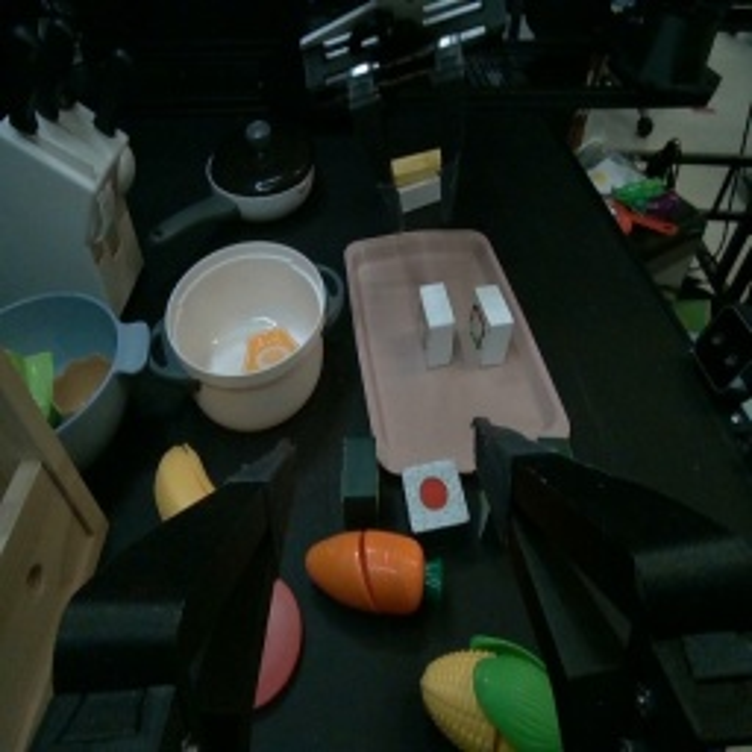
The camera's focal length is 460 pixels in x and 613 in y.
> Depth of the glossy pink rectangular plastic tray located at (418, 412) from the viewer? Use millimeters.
353 millimeters or so.
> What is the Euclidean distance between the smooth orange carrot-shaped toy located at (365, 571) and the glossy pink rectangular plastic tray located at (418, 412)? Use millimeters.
About 122 millimeters apart.
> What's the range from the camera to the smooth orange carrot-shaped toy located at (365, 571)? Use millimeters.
255 millimeters or so.
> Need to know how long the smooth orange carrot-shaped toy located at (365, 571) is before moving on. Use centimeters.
Best guess, 7.5 centimeters.
